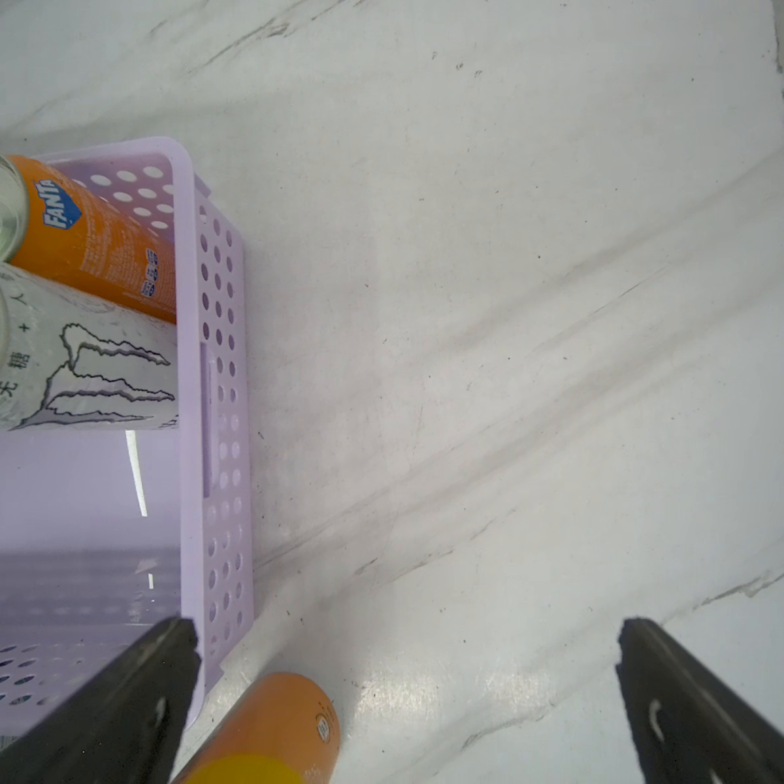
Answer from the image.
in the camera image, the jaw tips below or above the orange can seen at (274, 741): above
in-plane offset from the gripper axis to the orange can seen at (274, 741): left by 6.2 centimetres, down by 13.6 centimetres
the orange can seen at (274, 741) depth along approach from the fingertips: 5.0 centimetres
